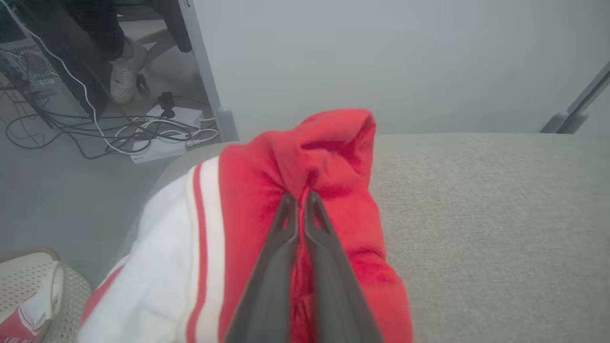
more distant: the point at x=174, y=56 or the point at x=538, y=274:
the point at x=174, y=56
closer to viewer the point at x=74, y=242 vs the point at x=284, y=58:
the point at x=284, y=58
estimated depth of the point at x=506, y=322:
174 mm
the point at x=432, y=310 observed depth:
183 mm
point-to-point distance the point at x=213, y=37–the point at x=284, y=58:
151 mm
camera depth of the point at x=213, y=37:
482 mm
